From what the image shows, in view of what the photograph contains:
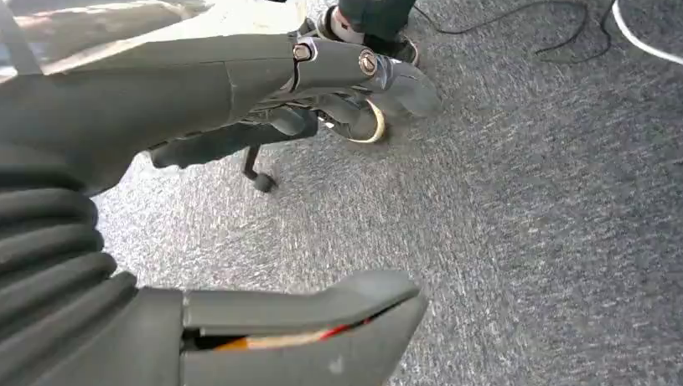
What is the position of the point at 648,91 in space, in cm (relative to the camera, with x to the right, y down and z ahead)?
(55.3, -18.3, 63.4)

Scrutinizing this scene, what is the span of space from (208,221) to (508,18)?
1.00 meters

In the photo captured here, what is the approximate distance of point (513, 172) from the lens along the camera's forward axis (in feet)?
2.30

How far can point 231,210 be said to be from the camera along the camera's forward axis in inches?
43.14

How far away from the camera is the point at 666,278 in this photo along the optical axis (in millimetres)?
518

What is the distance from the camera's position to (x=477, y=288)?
0.65 meters

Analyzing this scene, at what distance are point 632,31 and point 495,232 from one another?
48.3 cm

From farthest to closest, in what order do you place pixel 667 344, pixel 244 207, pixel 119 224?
pixel 119 224 → pixel 244 207 → pixel 667 344

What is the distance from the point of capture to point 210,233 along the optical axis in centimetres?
110.4

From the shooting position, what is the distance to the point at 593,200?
60.7 centimetres

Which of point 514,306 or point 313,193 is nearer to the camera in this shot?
point 514,306

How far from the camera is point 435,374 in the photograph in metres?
0.63

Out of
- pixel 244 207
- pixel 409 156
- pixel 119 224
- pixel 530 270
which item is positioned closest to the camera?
pixel 530 270

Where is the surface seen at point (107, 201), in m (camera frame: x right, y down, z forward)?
(-0.980, 0.035, 1.524)

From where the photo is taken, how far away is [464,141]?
78.6 centimetres

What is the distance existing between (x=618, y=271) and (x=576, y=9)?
579 millimetres

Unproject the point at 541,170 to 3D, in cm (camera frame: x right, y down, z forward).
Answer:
(38.1, -4.3, 67.5)

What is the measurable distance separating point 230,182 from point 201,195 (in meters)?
0.12

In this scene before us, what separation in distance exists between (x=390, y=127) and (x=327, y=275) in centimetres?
39.7

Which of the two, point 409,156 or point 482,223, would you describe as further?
point 409,156

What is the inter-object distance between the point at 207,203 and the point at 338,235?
530 mm

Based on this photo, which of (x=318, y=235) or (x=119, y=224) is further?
(x=119, y=224)

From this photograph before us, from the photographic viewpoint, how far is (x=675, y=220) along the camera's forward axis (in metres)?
0.54
